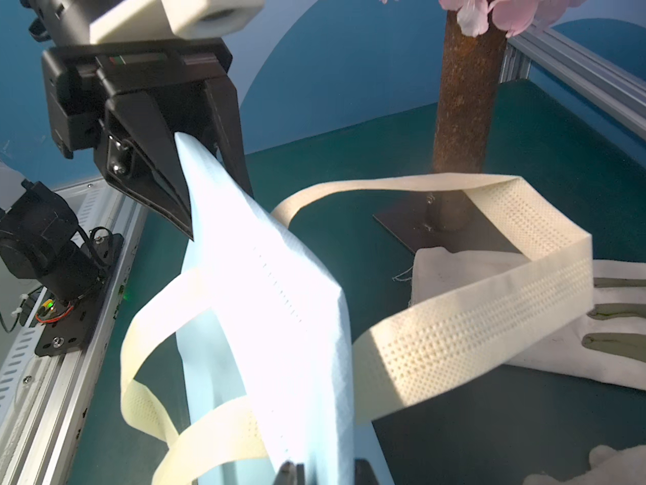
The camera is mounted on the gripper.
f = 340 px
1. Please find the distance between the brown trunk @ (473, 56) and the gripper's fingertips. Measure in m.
Estimated at 0.331 m.
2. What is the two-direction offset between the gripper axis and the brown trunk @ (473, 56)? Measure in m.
Shift 0.133 m right and 0.120 m up.
